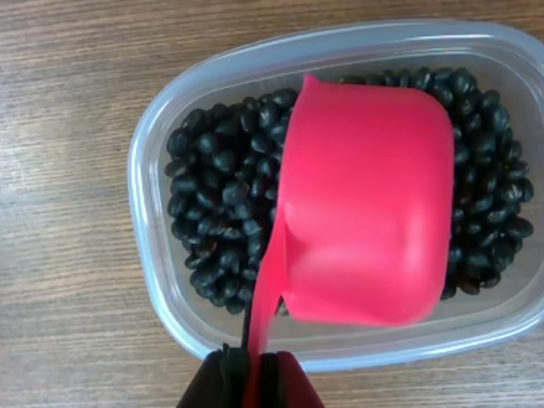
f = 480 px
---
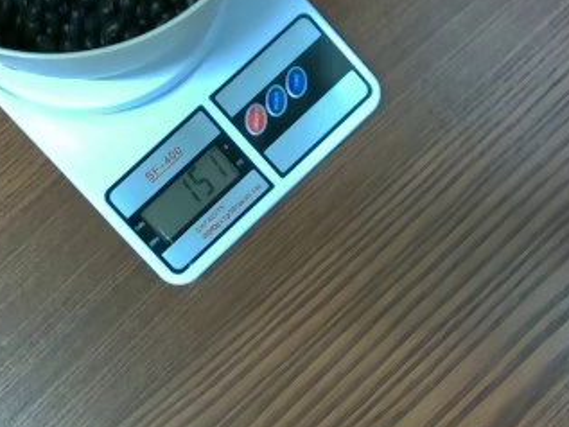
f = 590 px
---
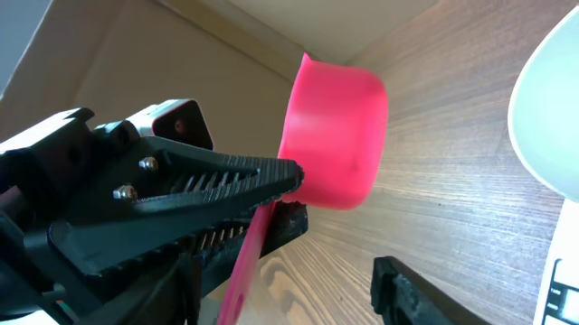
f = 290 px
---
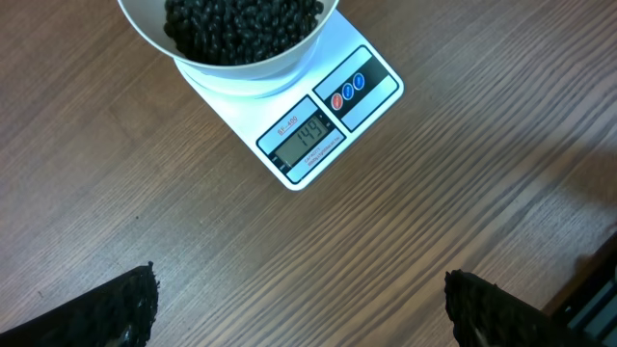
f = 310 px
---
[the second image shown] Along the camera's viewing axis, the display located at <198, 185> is 29.2 centimetres out.
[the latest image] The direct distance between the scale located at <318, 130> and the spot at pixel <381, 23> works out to 13.6 centimetres.
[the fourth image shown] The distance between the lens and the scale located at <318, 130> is 29.5 centimetres.
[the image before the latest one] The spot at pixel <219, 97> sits 84.8 centimetres from the camera.
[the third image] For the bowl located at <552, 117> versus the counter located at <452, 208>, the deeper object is the counter.
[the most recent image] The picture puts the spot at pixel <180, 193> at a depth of 30.6 centimetres.
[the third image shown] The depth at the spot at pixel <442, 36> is 48.5 centimetres.
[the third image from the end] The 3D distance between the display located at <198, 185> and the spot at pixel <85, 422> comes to 13.6 centimetres.
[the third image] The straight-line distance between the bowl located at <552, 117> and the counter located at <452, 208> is 15.4 centimetres.
